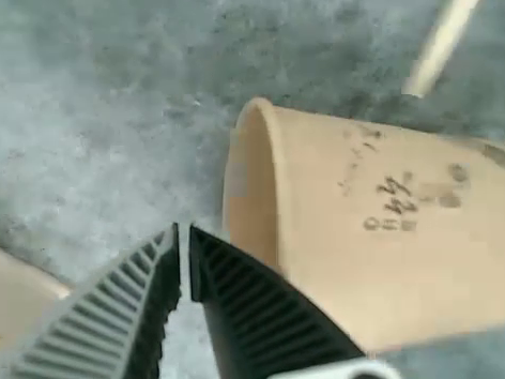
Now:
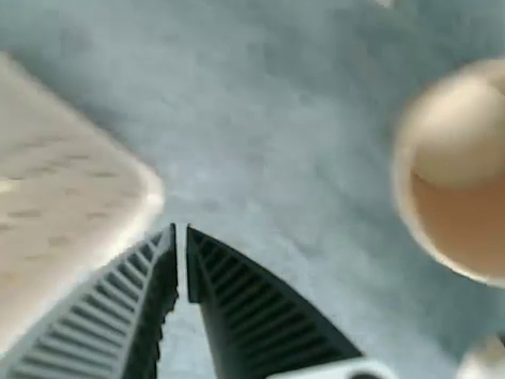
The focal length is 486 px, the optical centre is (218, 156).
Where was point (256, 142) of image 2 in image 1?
hidden
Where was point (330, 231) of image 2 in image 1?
hidden
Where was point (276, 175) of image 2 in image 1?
hidden
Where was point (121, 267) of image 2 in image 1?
on the gripper
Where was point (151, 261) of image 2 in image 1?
on the gripper
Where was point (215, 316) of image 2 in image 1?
on the gripper
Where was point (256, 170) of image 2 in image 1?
hidden
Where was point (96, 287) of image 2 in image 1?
on the gripper
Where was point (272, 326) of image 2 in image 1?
on the gripper
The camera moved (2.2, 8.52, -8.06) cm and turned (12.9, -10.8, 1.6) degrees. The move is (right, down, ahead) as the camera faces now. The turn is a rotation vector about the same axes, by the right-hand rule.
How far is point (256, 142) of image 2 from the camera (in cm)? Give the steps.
Same point in image 1: hidden, so can't triangulate
Depth ~ 23.2 cm
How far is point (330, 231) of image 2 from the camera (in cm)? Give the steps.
Same point in image 1: hidden, so can't triangulate
Depth ~ 24.1 cm
